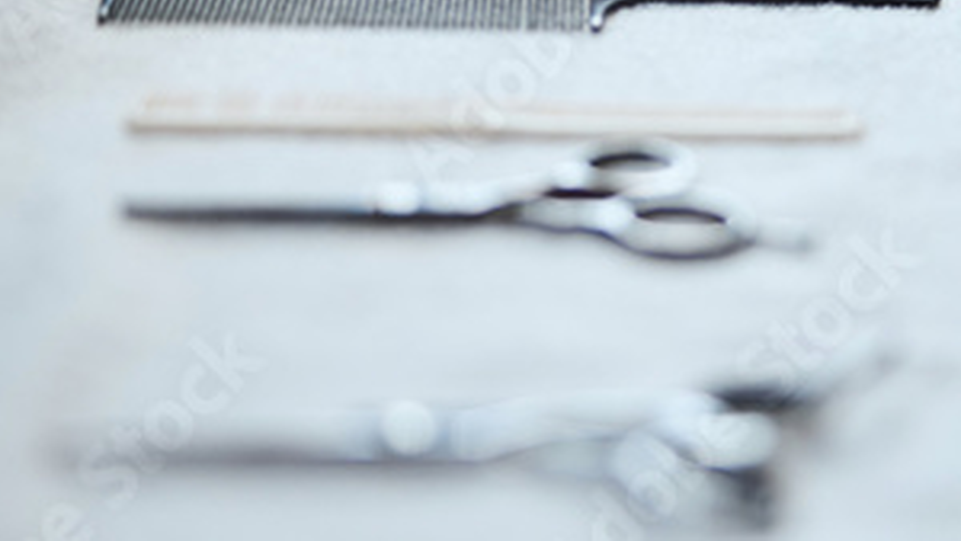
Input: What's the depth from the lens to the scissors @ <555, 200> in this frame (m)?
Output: 0.545 m.
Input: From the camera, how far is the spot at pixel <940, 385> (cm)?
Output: 50.0 cm.
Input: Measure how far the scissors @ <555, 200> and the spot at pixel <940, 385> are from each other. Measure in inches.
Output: 3.9 in.
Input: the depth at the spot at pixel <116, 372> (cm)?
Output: 49.5 cm.
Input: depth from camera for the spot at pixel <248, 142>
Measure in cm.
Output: 55.9 cm.
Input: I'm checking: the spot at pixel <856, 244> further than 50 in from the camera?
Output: Nope.
